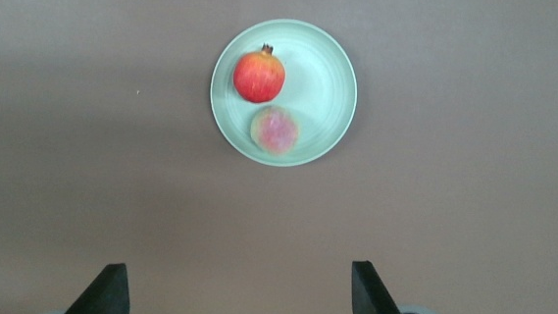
If the photo were flipped upside down, which of the dull pinkish-yellow round fruit @ (275, 130) or the red-orange pomegranate-like fruit @ (259, 71) would end up nearer the bottom edge?
the red-orange pomegranate-like fruit
When packing a bag, which of the green plate @ (318, 92) or the red-orange pomegranate-like fruit @ (259, 71) is the bulkier item to fit in?
the green plate
